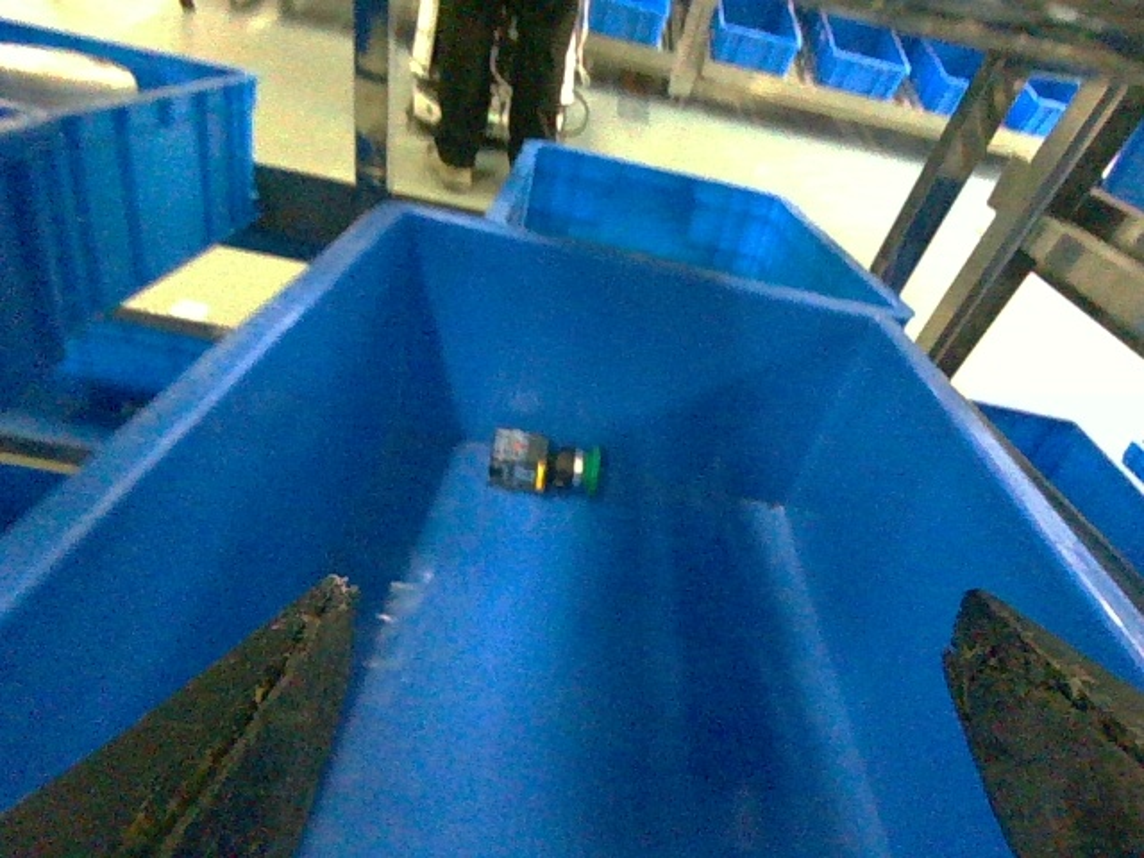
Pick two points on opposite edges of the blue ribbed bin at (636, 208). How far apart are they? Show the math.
Actual span ~ 33.0 cm
Edge pixels: (510, 177), (858, 264)
Apparent span = sqrt((858 - 510)**2 + (264 - 177)**2) = 359 px
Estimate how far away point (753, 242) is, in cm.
90.1
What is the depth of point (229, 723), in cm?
7.1
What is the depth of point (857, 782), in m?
0.377
